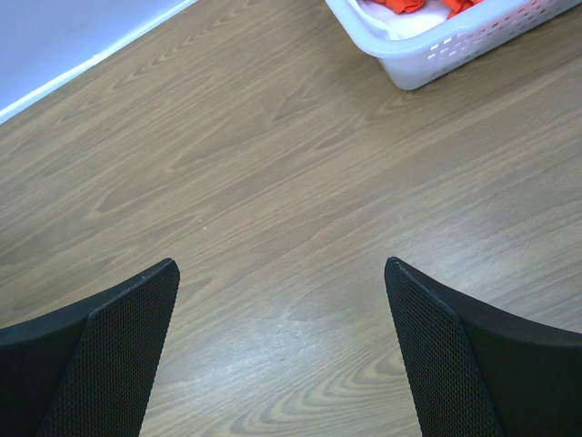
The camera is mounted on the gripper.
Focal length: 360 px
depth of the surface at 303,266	13.0in
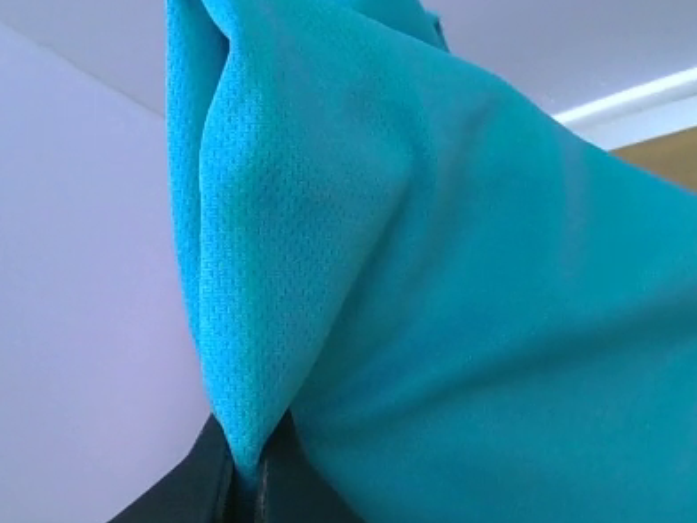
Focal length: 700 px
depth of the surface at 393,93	5.2in
